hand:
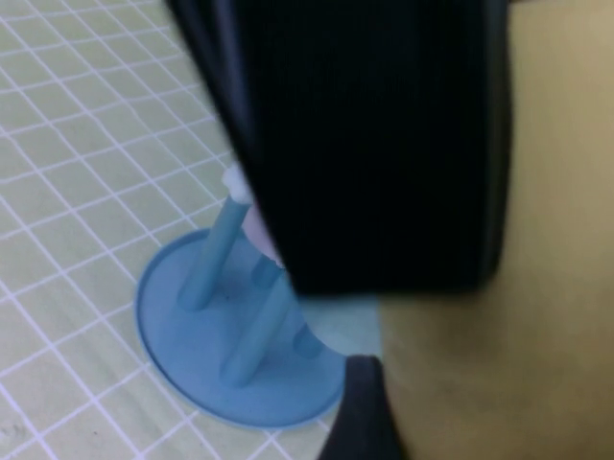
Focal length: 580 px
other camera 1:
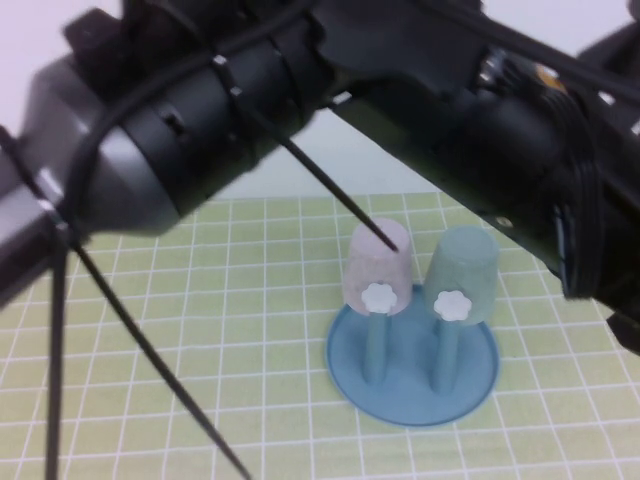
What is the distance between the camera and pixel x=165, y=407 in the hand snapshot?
It's roughly 0.41 m from the lens.
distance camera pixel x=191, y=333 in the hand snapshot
Maybe 0.45 m.
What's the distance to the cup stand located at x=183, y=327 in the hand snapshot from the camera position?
Maybe 0.45 m.
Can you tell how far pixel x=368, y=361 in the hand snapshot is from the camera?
It's roughly 0.11 m from the lens.
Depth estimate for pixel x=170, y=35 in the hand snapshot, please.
It's roughly 0.71 m from the lens.
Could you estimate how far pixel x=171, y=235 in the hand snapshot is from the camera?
The camera is 0.51 m from pixel x=171, y=235 in the hand snapshot.
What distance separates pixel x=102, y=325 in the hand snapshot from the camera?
It's 0.43 m away.
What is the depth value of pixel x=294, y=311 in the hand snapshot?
It's about 0.50 m away.
